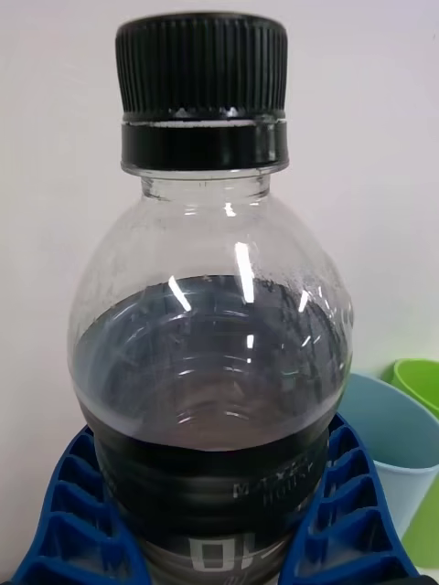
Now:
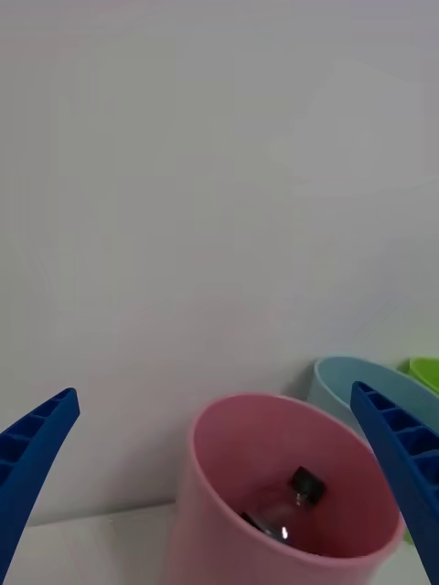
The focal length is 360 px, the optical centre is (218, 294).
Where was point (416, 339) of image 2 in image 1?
[399, 342]
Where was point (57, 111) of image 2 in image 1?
out of view
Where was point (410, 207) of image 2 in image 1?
[384, 204]
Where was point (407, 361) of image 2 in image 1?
[390, 365]
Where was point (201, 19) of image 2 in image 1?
out of view
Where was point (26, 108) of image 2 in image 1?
out of view
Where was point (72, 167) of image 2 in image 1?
out of view
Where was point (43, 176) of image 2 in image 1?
out of view
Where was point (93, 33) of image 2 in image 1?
out of view
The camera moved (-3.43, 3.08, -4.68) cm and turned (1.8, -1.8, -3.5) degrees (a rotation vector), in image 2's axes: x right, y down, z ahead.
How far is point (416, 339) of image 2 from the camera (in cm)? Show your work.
Same point in image 1: (399, 342)
Lens distortion: small
Without the rotation = (399, 342) rotated by (-1.8, 1.8, 3.5) degrees = (411, 366)
Parallax in y = 366 − 339 = 27 px
Pixels from centre = 366 − 294 = 72 px
Depth = (focal length × move down − pixels from centre × move ahead) / parallax = (360 × 3.08 − 72 × (-4.68)) / 27 = (1108.8 − (-336.96)) / 27 = 1445.76 / 27 = 53.5 cm
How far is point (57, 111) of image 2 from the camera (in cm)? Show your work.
Same point in image 1: out of view, so can't triangulate
Depth by eye ≈ 27.6 cm
